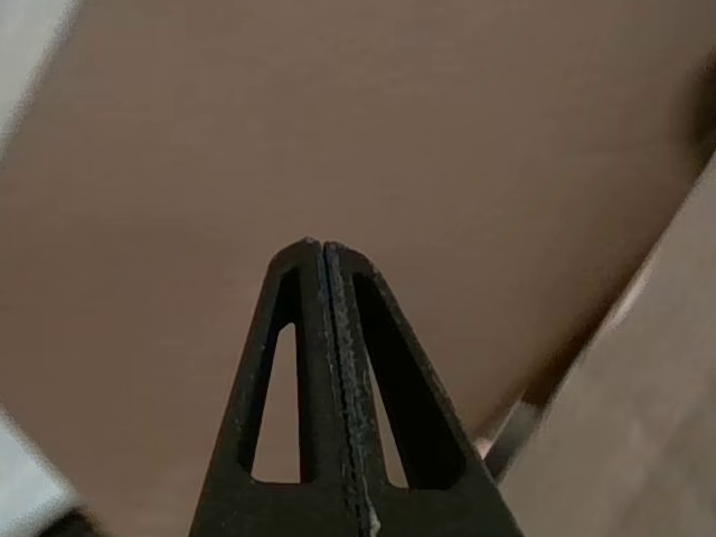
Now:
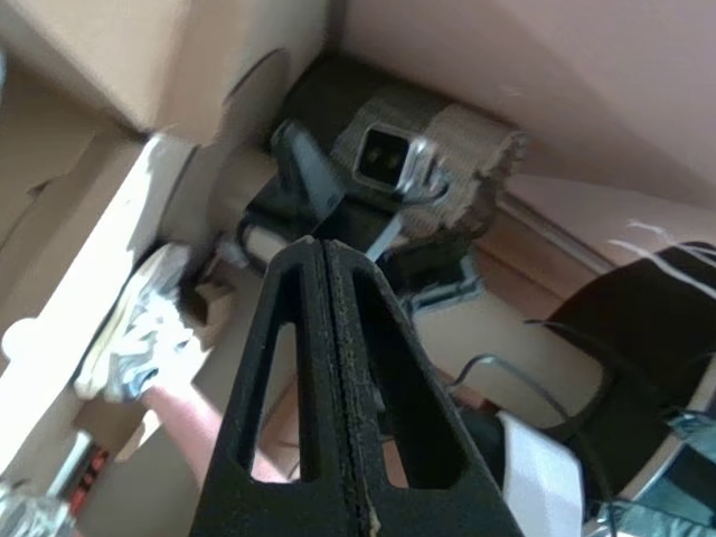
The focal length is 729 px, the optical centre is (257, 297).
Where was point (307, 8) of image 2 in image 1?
out of view
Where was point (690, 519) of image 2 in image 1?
out of view
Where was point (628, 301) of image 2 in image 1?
out of view
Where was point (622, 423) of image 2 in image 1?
out of view
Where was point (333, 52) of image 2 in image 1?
out of view
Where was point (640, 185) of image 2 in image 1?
out of view
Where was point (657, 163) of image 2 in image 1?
out of view
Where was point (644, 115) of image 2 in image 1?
out of view
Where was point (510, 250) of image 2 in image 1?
out of view
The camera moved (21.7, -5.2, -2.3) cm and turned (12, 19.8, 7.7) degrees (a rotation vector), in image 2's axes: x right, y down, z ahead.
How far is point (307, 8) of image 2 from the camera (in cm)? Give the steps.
In image 1: out of view, so can't triangulate
Depth by eye ≈ 105.0 cm
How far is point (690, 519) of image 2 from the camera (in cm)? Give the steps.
In image 1: out of view, so can't triangulate
Depth by eye ≈ 93.4 cm
